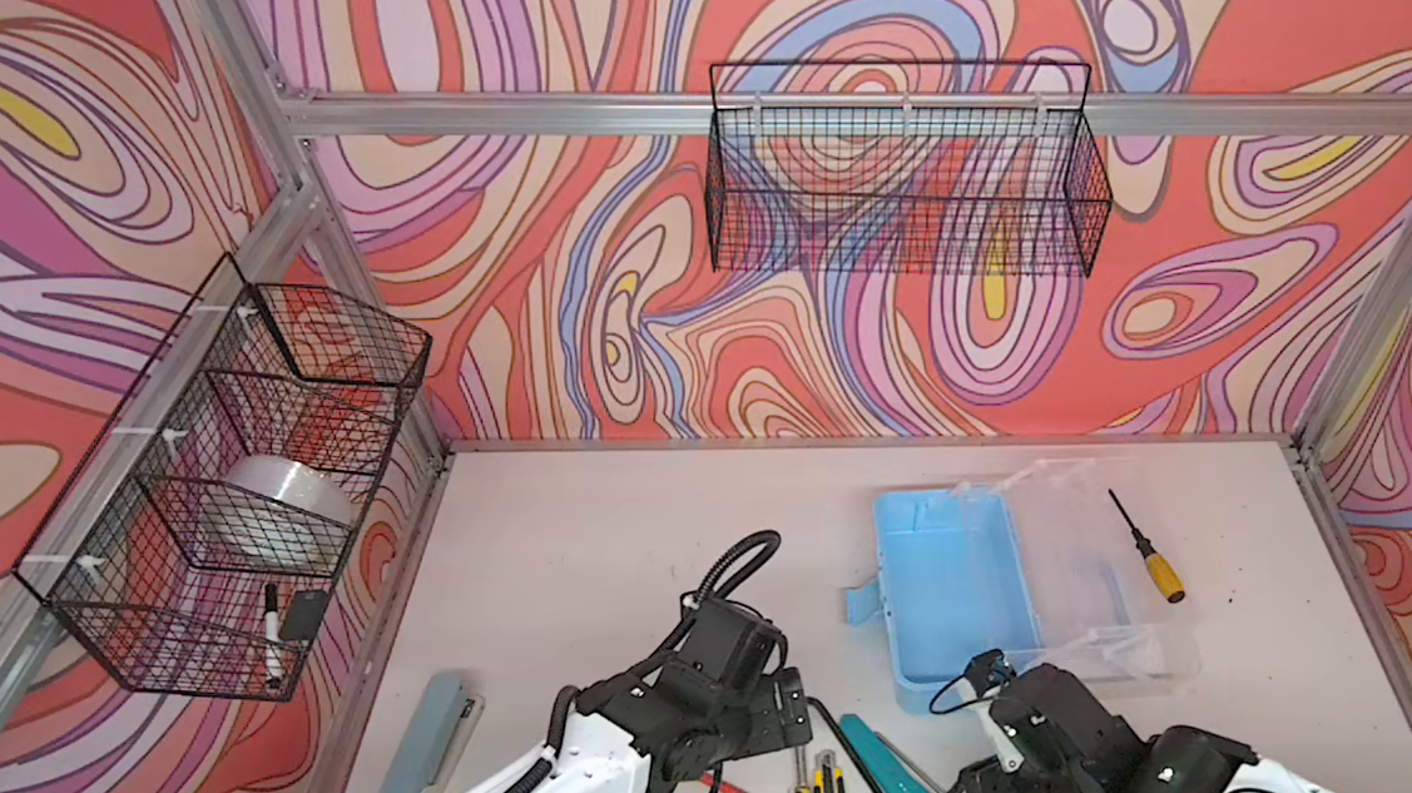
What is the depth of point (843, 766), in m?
0.943
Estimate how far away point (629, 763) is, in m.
0.562
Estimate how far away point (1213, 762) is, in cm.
58.4
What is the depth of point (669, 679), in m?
0.664
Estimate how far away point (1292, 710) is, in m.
0.994
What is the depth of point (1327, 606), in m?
1.090
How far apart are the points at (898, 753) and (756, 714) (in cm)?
23.0
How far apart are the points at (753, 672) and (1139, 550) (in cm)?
49.6
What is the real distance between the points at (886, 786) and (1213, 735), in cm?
39.6
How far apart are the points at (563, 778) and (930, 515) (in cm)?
65.9
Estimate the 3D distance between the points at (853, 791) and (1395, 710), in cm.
59.9
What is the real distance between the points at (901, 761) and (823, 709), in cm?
9.9
